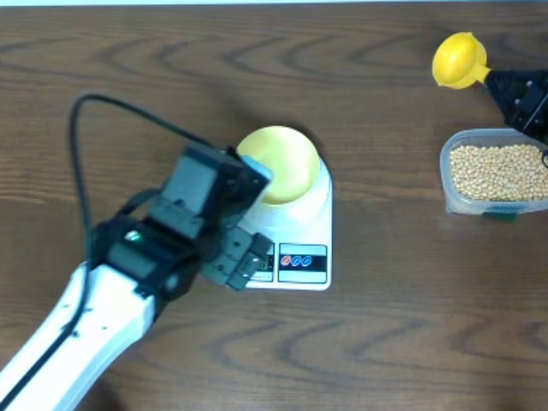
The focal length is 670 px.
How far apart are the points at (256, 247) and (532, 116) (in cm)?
31.4
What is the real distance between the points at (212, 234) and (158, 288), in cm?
14.7
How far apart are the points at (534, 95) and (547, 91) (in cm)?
3.7
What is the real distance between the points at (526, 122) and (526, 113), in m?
0.009
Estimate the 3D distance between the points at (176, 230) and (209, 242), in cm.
6.3
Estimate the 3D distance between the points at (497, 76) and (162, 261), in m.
0.474
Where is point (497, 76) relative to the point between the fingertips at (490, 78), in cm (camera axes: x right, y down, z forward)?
0.4, 0.1, -1.2
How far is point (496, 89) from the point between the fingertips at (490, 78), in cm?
2.2
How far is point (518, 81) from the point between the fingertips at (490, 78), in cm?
3.8
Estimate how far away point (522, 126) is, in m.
0.686
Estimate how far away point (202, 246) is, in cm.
60.9
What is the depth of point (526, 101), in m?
0.714
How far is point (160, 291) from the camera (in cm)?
51.6
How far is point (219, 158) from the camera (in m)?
0.565
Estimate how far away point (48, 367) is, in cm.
45.6
